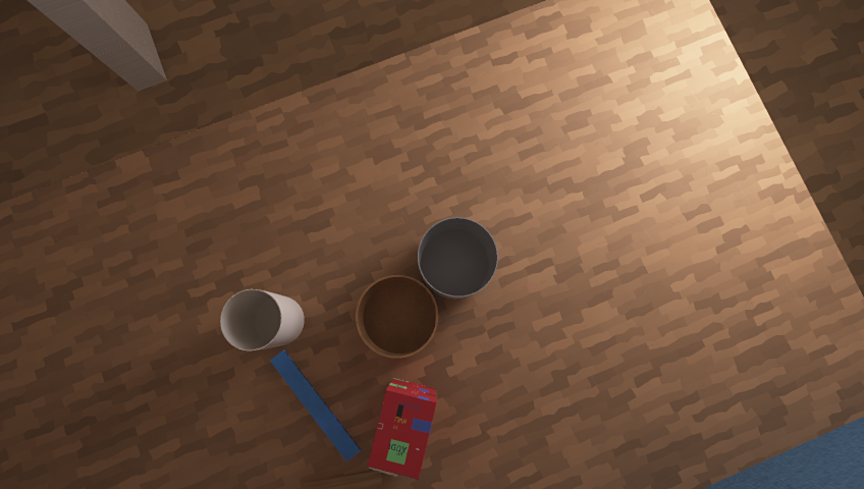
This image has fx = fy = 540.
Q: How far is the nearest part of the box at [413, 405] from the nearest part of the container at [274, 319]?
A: 7.0 in
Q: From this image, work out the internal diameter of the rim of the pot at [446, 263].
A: 5.0 in
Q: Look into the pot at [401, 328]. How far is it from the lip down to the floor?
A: 3.0 in
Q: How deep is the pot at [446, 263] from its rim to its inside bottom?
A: 3.8 in
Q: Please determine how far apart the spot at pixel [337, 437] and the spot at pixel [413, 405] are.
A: 8.9 in
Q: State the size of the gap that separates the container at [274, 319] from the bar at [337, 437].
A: 0.3 in
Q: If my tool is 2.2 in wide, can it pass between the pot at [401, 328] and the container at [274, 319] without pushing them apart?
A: yep
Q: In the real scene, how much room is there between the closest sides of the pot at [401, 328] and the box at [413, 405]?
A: 1.5 in
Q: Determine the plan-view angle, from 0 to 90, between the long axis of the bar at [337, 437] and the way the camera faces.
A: 44 deg
